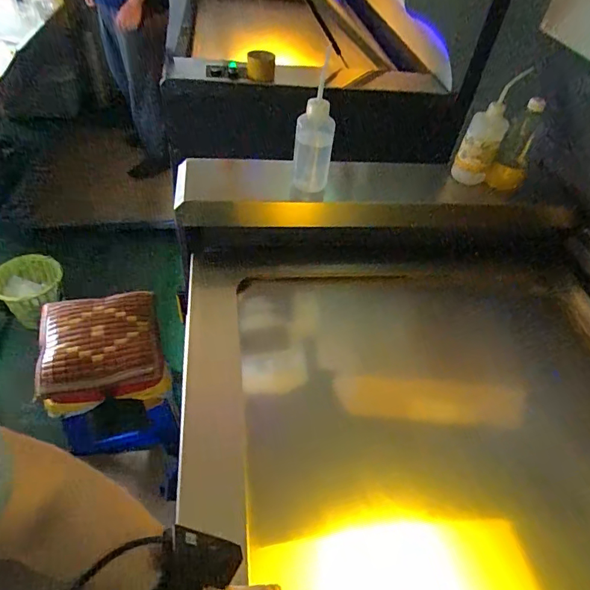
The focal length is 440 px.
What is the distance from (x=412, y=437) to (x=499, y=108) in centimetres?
72.2

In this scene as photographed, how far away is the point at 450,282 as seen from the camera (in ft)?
3.362

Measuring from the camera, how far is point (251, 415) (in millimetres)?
1011

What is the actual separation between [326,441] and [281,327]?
0.281 m

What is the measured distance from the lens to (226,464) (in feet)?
3.336

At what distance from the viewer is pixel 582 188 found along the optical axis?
0.957 meters

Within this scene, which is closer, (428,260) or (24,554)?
(24,554)

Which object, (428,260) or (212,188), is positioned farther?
(212,188)

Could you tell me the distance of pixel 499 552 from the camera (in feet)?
2.575

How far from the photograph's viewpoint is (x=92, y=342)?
1.200 meters

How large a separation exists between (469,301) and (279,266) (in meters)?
0.473

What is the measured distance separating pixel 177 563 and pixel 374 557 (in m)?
0.501

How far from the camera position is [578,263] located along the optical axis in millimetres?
1005

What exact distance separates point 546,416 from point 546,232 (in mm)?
416

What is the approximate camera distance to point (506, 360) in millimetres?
1062

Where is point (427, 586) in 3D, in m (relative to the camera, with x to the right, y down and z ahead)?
(0.225, 0.494, 0.741)

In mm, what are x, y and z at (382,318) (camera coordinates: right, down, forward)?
(213, 58, 1063)

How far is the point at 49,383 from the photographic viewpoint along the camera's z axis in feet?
3.719

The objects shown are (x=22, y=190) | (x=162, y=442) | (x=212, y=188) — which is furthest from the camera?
(x=22, y=190)

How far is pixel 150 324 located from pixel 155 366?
158 millimetres

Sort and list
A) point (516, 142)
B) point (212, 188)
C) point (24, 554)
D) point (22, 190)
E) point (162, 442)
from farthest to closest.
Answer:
point (22, 190) > point (162, 442) > point (212, 188) > point (516, 142) > point (24, 554)

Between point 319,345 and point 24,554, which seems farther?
point 319,345

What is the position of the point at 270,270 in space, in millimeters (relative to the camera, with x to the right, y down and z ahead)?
(-53, -54, 946)
